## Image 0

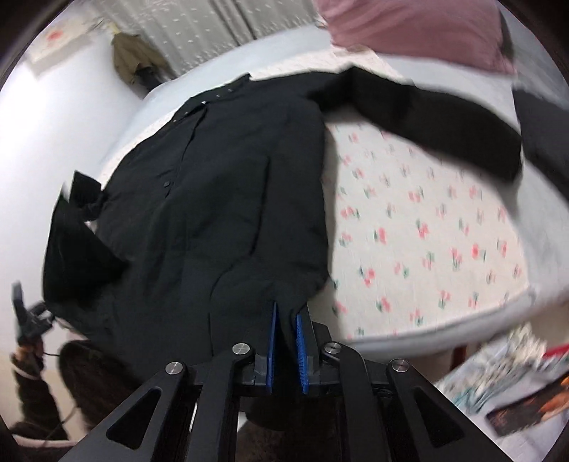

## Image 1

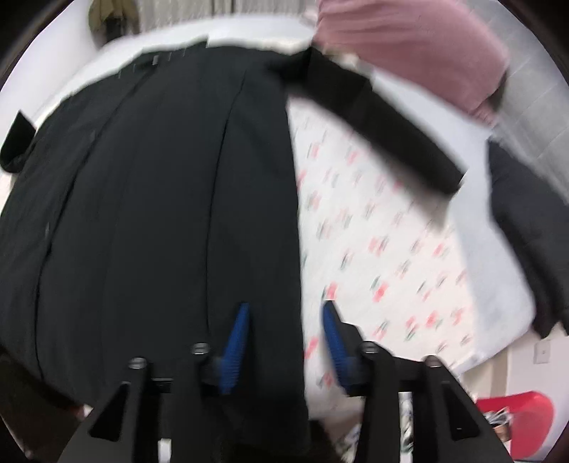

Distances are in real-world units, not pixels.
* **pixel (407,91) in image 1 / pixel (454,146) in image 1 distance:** 202 mm
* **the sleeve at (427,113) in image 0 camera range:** 165 mm
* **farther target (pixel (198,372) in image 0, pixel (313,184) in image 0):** pixel (313,184) in image 0
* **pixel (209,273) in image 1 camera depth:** 133 mm
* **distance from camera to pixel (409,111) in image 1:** 333 mm
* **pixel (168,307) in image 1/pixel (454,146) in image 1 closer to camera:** pixel (168,307) in image 1
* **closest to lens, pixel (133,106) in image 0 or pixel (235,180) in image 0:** pixel (235,180) in image 0
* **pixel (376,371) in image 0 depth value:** 63 mm
